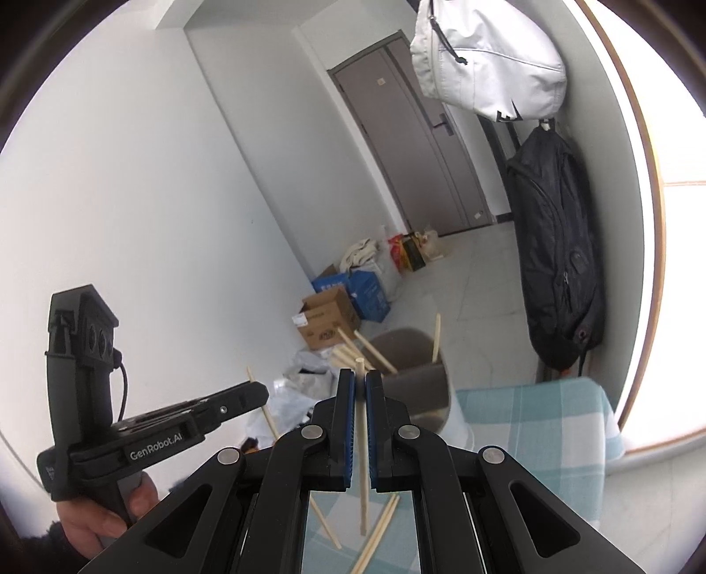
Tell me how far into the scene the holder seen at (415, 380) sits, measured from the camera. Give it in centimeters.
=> About 28.5 cm from the camera.
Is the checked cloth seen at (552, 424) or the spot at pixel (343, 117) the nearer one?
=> The checked cloth seen at (552, 424) is closer.
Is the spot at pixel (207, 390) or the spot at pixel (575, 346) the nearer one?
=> The spot at pixel (575, 346), I think.
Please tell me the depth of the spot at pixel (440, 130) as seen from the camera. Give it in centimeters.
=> Maybe 192.9 cm.
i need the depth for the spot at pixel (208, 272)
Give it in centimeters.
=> Roughly 104.0 cm from the viewpoint.
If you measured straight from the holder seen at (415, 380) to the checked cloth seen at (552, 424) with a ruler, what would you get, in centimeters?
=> I'd say 20.3 cm.
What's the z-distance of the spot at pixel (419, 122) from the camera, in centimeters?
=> I'd estimate 196.5 cm.
